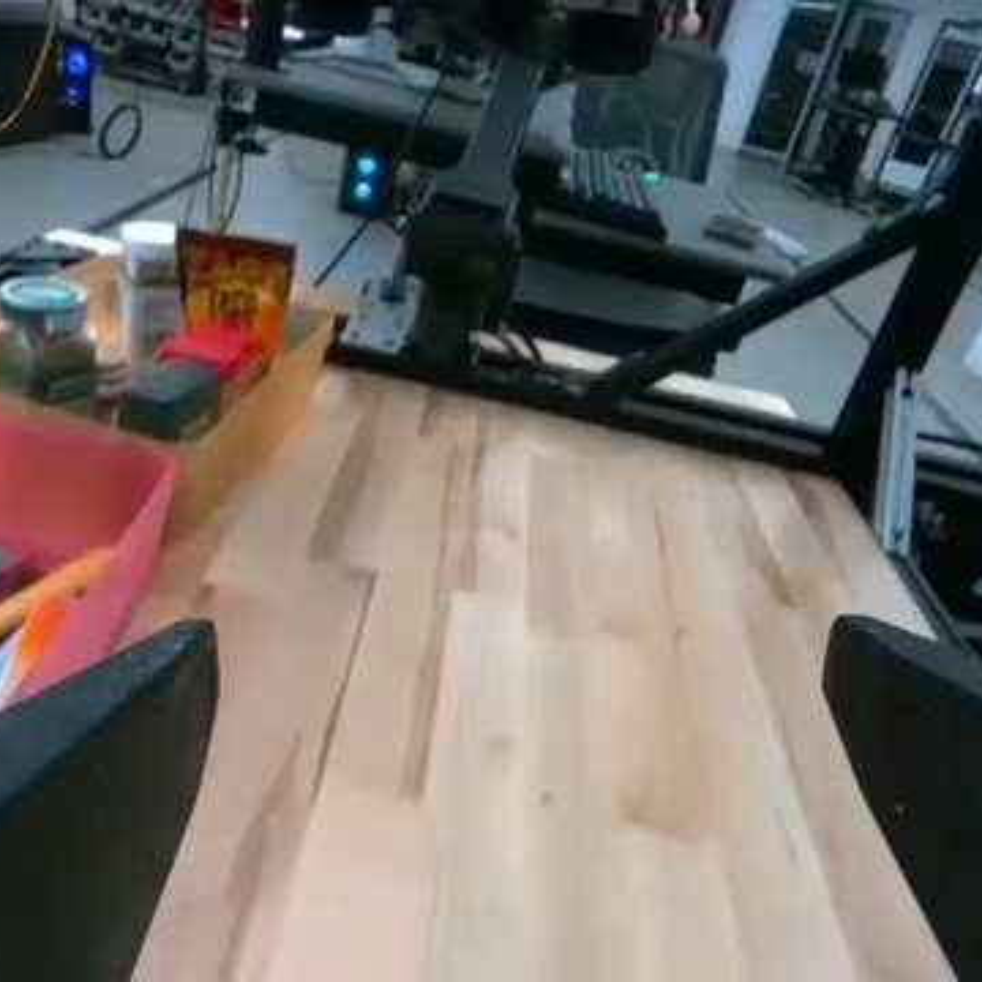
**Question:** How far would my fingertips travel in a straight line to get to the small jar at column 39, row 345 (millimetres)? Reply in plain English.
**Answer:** 432 mm in a straight line.

